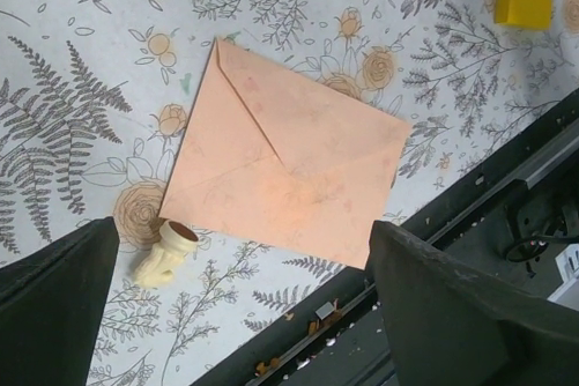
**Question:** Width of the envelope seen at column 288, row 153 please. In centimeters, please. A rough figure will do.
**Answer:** 11 cm.

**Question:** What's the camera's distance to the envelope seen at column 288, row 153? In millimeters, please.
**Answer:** 325 mm.

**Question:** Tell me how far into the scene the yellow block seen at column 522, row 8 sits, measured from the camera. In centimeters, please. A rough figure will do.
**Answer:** 39 cm.

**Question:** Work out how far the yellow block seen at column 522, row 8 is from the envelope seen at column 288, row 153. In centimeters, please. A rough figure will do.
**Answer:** 23 cm.

